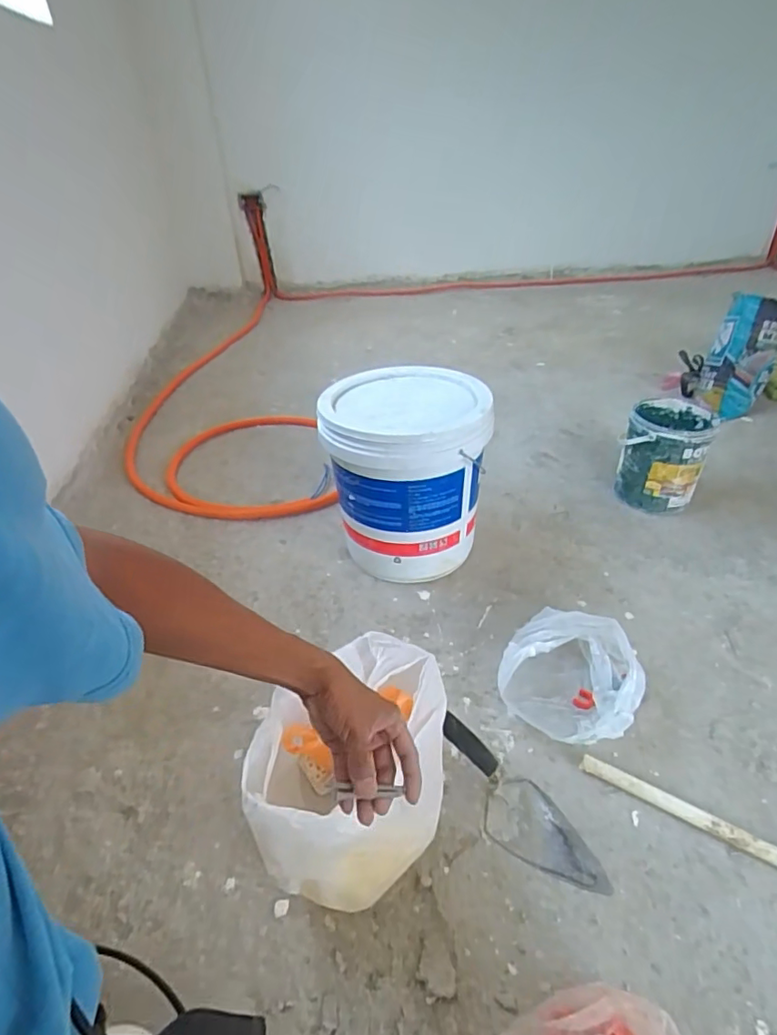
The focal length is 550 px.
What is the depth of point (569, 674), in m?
0.773
